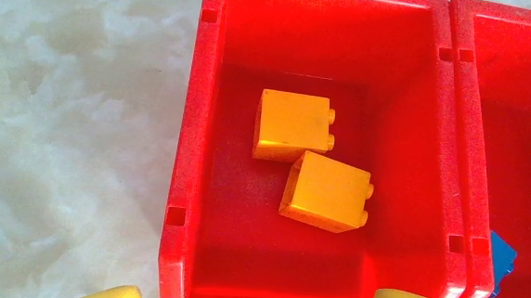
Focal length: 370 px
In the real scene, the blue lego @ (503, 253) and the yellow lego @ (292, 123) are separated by 13.3 cm, point to point.
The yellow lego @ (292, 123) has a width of 4.0 cm.
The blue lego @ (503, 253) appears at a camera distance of 19.4 cm.
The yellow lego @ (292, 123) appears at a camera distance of 20.0 cm.
